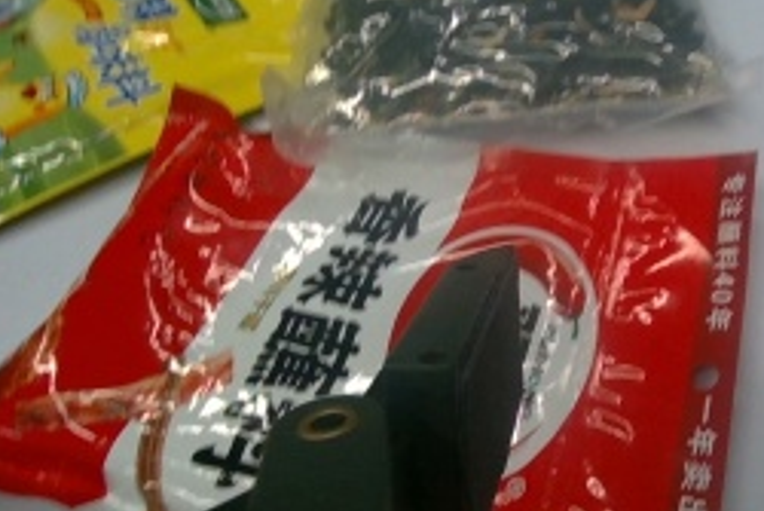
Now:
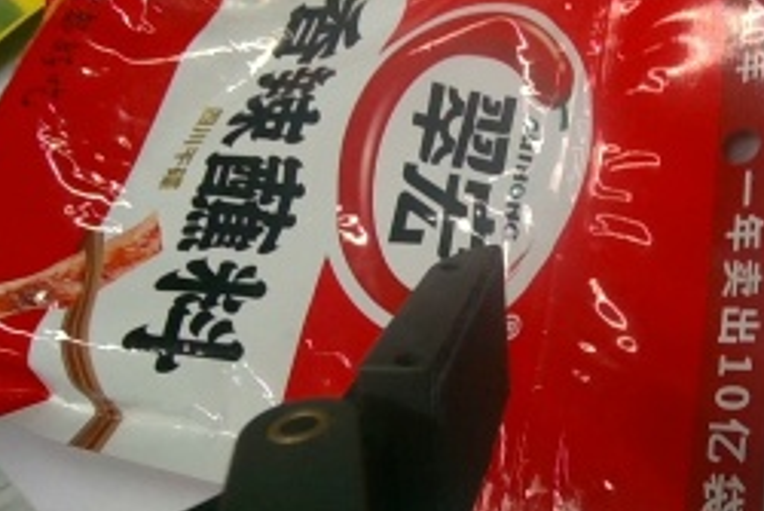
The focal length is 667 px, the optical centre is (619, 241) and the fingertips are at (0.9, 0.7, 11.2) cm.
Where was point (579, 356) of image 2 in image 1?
out of view
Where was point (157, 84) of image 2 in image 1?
[248, 242]
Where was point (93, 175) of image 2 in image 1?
[184, 310]
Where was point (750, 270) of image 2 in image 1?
[703, 471]
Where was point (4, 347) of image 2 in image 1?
[84, 447]
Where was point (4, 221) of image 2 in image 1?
[102, 338]
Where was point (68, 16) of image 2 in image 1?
[185, 175]
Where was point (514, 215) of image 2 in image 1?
[530, 399]
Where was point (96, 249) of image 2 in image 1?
[176, 372]
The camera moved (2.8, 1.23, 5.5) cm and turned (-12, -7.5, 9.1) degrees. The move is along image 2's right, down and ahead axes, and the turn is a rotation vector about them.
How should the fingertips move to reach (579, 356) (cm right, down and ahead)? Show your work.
Same point in image 1: out of view, so can't triangulate
Depth by eye ≈ 13.5 cm
Right of the camera = (x − centre x) × depth / focal length = (579 − 619) × 13.5 / 667 = -0.8 cm
Down from the camera = (y − centre y) × depth / focal length = (356 − 241) × 13.5 / 667 = 2.3 cm
Offset = (right, down, depth) − fingertips = (-0.8, 2.3, 13.5) − (0.9, 0.7, 11.2) = (-1.7, 1.6, 2.3) cm
If I closed now, would that point be between the fingertips? no
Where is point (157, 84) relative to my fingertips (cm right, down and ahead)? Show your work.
Same point in image 1: (248, 242)
Lens distortion: small
With the camera's turn undone = (248, 242) rotated by (12, 7.5, -9.1) degrees = (345, 155)
Disparity in x = 345 − 157 = 188 px
Pixels from centre = 345 − 619 = -274 px
Depth = (focal length × move right − pixels from centre × move ahead) / disparity = (667 × 2.8 − (-274) × 5.5) / 188 = (1867.6 − (-1507)) / 188 = 3374.6 / 188 = 17.9 cm
Right of the camera = (x − centre x) × depth / focal length = (157 − 619) × 17.9 / 667 = -12.4 cm
Down from the camera = (y − centre y) × depth / focal length = (84 − 241) × 17.9 / 667 = -4.2 cm
Offset = (right, down, depth) − fingertips = (-12.4, -4.2, 17.9) − (0.9, 0.7, 11.2) = (-13.3, -4.9, 6.7) cm
If I closed now, would that point be between the fingertips? no
